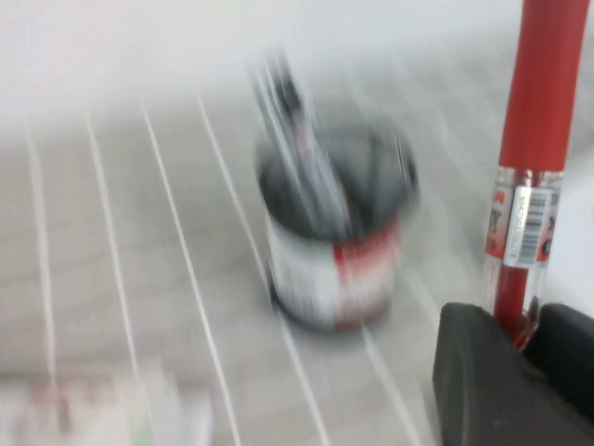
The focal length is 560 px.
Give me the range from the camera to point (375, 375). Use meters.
0.362 meters or so.
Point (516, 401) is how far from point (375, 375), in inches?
Around 11.8 inches.
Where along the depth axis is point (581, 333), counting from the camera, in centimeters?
9.8 centimeters, roughly.
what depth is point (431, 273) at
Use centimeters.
41.7 centimeters from the camera.
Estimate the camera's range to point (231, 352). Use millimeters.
Roughly 374 millimeters from the viewpoint.
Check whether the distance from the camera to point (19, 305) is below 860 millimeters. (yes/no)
yes
